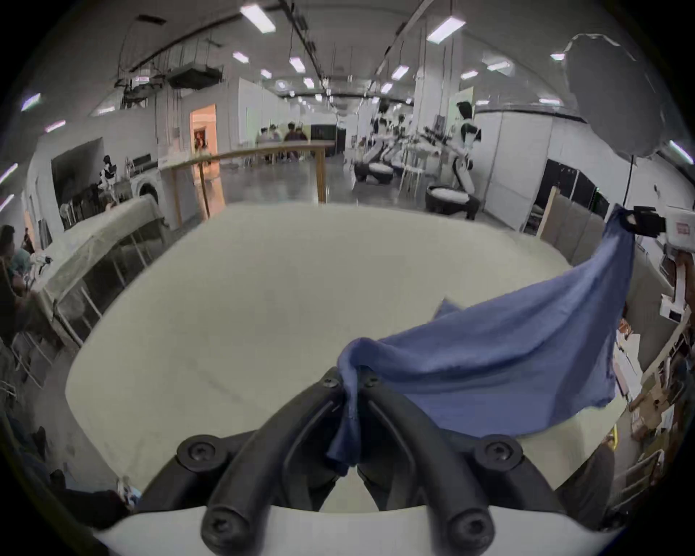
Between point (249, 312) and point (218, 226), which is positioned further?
point (218, 226)

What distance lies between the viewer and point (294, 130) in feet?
16.299

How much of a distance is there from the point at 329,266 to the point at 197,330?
0.362m

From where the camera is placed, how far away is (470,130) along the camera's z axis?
164.0 cm

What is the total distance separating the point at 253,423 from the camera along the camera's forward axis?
0.753ft

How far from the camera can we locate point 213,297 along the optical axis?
0.431 metres

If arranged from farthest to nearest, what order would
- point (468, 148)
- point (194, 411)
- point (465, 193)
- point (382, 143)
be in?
point (382, 143), point (465, 193), point (468, 148), point (194, 411)

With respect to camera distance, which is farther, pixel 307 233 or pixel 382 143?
pixel 382 143

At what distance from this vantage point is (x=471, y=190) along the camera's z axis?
2.181 meters

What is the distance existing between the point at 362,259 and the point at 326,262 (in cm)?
10.6

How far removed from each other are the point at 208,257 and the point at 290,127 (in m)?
6.346

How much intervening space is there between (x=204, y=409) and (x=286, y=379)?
15.1 cm

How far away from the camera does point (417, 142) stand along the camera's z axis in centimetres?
375.2

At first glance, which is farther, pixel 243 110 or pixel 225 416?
pixel 243 110

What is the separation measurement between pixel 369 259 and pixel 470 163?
2486 mm

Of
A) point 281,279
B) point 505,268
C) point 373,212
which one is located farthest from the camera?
point 373,212

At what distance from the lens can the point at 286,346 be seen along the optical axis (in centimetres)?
34.7

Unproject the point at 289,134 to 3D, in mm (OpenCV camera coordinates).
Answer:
(-1746, -4275, 5007)

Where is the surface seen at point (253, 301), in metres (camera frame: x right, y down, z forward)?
(-0.211, 0.052, 0.430)

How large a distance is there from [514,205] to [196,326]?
3.461 m

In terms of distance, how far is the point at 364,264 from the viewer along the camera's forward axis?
56.9 centimetres

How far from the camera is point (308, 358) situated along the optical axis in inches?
13.01

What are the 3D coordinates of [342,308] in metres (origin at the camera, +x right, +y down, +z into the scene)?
(-0.012, 0.063, 0.431)
